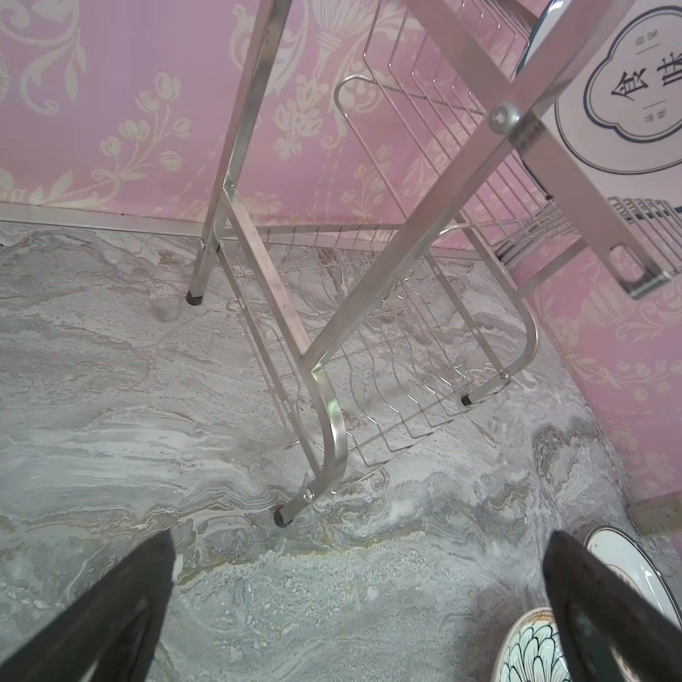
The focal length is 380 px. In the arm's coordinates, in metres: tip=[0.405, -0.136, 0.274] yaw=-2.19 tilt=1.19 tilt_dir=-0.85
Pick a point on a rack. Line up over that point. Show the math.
Rack: at (503, 117)
Going straight down, the gripper lands at: (172, 622)
Gap right in the picture ≈ 0.023 m
Gap up in the picture ≈ 0.118 m
Picture right, in the arm's axes = (cos(yaw), sin(yaw)) = (cos(-2.19), sin(-2.19)) = (-0.580, -0.814)
Picture up, in the arm's axes = (-sin(yaw), cos(yaw)) = (0.814, -0.580)
Move = gap right · picture right + gap up · picture up = 0.023 · (-0.580, -0.814) + 0.118 · (0.814, -0.580) = (0.083, -0.087) m
New position = tip + move = (0.405, -0.136) + (0.083, -0.087) = (0.488, -0.223) m
Length of the move = √(0.083² + (-0.087)²) = 0.120 m
Lined up already (within 0.02 m)? 0.120 ≥ 0.02, so no
